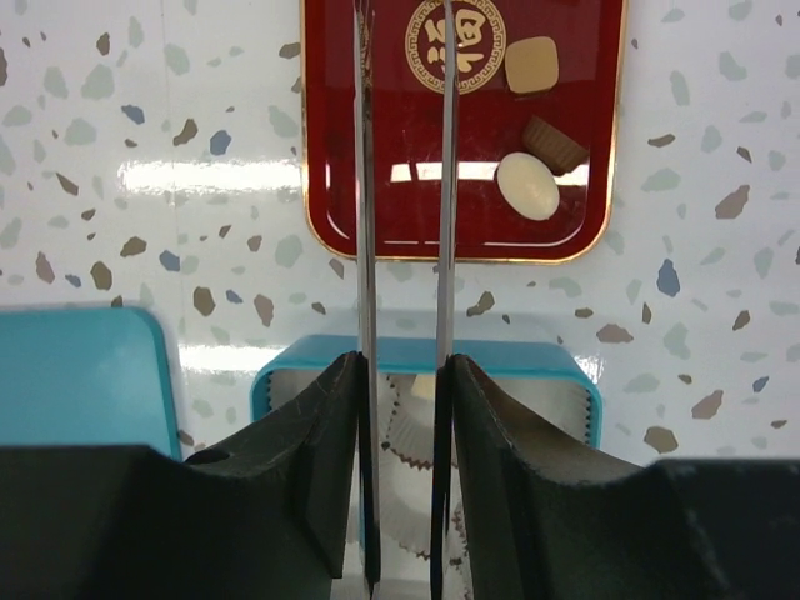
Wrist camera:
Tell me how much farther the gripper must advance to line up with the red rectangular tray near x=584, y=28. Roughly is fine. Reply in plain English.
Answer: About 201mm along the axis.
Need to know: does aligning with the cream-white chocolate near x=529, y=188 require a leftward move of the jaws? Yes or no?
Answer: no
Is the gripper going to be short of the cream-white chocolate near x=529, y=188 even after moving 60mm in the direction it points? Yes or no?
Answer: yes
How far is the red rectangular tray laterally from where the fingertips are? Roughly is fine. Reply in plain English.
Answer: Roughly 95mm to the right for the red rectangular tray.
